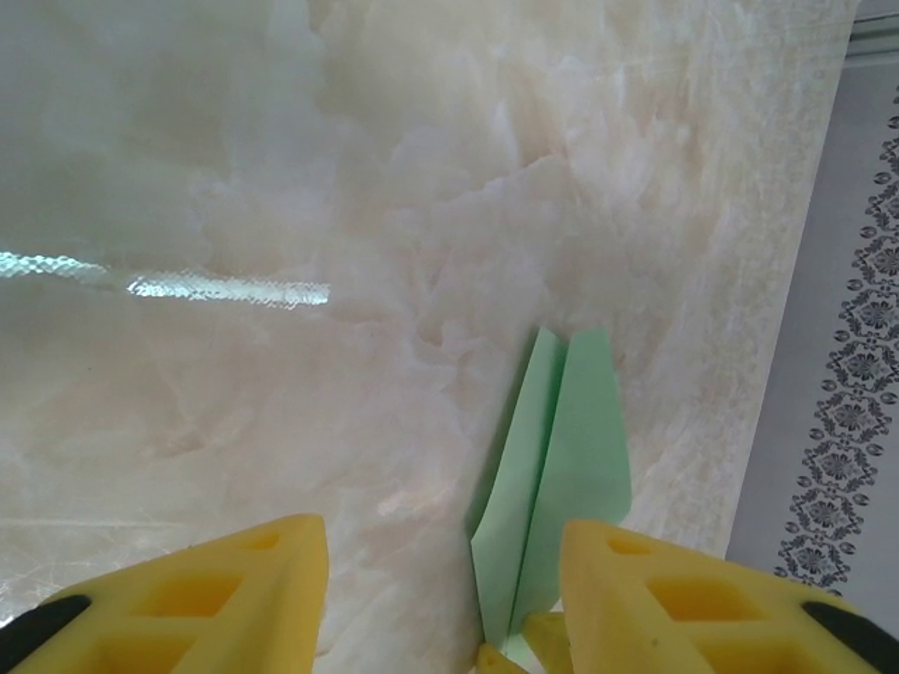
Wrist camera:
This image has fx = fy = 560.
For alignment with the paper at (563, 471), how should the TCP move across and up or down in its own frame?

Shift 6.1 cm to the right and 11.2 cm down.

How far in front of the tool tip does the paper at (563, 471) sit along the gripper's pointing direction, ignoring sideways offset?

15.7 cm in the pointing direction.

